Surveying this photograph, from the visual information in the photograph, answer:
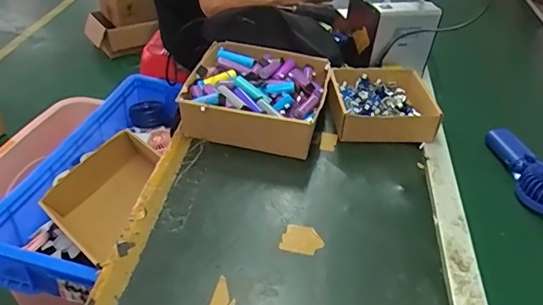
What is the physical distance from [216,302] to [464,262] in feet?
1.00

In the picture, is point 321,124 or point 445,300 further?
point 321,124

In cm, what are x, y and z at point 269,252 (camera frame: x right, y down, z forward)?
(-0.2, 12.3, 56.1)

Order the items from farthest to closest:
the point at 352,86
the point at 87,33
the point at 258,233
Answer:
the point at 87,33 → the point at 352,86 → the point at 258,233

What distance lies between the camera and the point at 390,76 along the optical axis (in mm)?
830

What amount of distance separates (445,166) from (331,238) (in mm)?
238

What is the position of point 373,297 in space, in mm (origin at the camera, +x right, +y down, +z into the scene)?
(116, 165, 519)

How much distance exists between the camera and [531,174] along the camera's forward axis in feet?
2.20

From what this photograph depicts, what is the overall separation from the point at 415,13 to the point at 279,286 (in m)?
0.53

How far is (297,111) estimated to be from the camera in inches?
27.46

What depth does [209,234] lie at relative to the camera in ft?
1.89

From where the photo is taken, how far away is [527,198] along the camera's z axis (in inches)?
25.84

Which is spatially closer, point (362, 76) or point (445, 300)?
point (445, 300)

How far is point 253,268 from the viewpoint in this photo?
1.774ft

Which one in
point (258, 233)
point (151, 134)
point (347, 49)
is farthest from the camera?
point (151, 134)

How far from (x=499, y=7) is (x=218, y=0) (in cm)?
97.9

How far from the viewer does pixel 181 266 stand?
53.7 centimetres

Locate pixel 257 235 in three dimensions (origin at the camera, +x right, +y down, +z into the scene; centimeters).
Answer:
(-1.7, 10.5, 57.7)

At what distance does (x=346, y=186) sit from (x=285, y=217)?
108mm

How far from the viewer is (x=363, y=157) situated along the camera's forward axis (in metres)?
0.70

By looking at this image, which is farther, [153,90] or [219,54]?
[153,90]

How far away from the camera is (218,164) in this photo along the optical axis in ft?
2.22

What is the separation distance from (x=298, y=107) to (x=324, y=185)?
0.425 feet
